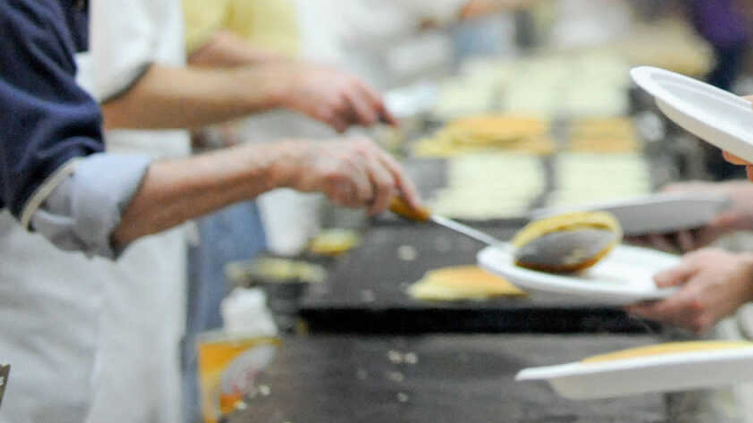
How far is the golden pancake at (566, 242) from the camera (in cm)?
331.4
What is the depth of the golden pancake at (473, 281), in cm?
340.1
